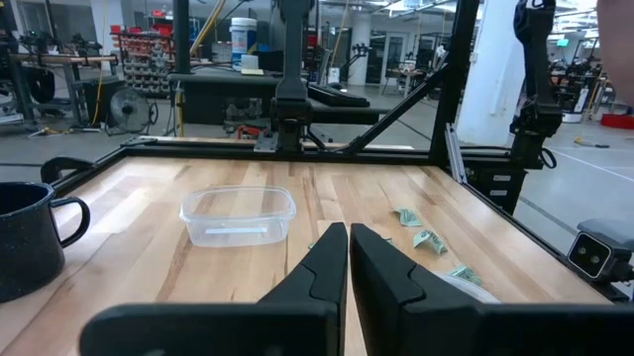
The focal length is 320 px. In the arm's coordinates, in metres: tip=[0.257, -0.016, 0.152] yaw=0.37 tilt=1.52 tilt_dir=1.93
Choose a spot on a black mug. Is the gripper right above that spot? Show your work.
Black mug: at (30, 237)
Going straight down, the gripper lands: below the picture
Offset right in the picture ≈ -0.283 m
Offset up in the picture ≈ 0.170 m
Picture right, in the arm's axes = (cos(yaw), sin(yaw)) = (cos(0.37), sin(0.37)) = (0.932, 0.362)
Picture up, in the arm's axes = (-sin(yaw), cos(yaw)) = (-0.362, 0.932)
Move = offset right × picture right + offset up × picture up = -0.283 × (0.932, 0.362) + 0.170 × (-0.362, 0.932) = (-0.325, 0.056) m
Target = tip + move = (0.257, -0.016) + (-0.325, 0.056) = (-0.068, 0.040) m
Distance to move = √((-0.325)² + 0.056²) = 0.330 m
Lined up (within 0.02 m)? 0.330 ≥ 0.02, so no
